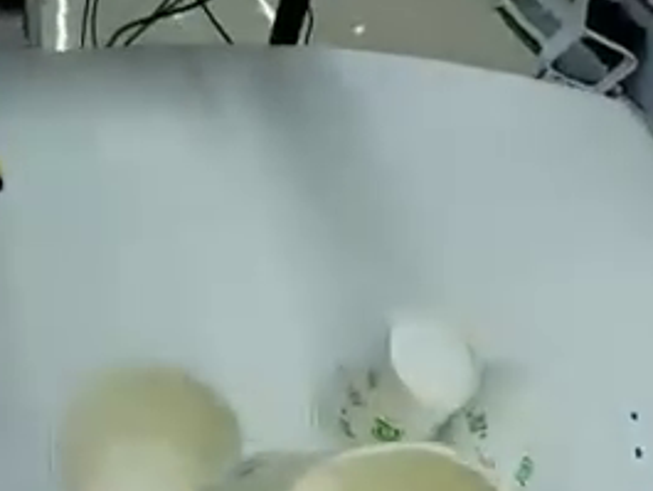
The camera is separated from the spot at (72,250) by 30.2 cm.
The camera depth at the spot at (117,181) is 34.9 cm.
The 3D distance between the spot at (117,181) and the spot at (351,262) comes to 18.0 cm.
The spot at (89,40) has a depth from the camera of 155.1 cm.
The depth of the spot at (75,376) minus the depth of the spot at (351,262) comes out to -12.3 cm.
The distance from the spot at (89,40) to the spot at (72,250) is 157.0 cm.
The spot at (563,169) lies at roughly 60.5 cm from the camera.
